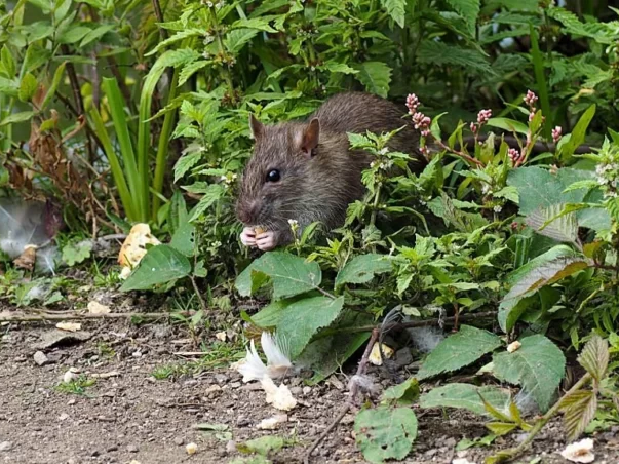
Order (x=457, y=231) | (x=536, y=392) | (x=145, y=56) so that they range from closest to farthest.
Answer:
1. (x=536, y=392)
2. (x=457, y=231)
3. (x=145, y=56)

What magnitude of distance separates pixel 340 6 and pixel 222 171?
31.8 inches

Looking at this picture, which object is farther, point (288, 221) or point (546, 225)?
point (288, 221)

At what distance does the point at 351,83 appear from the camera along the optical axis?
492 centimetres

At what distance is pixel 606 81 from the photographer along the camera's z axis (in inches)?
185

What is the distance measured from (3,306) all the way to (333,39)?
6.03 feet

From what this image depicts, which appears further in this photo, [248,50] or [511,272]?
[248,50]

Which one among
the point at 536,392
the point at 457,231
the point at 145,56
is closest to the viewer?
the point at 536,392

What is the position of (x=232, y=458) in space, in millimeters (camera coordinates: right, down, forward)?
(-225, 662, 3116)

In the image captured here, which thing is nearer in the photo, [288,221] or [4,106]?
[288,221]

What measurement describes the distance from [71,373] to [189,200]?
1.40 m

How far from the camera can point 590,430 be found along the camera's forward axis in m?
2.99

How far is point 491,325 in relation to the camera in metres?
3.63

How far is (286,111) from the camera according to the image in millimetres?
4550

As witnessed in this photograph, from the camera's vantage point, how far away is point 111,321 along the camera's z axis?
172 inches

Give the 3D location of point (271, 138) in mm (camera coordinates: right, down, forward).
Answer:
(-154, -382, 4338)

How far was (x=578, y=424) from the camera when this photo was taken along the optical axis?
2.86 meters

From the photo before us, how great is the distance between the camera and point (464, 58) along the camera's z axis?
4642 millimetres

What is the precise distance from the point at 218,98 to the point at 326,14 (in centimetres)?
59

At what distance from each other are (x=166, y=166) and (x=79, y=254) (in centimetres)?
64

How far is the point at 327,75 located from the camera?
15.3 ft

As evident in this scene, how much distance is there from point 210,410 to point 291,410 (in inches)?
10.7

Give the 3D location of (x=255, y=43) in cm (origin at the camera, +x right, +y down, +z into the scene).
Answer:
(-25, -85, 482)
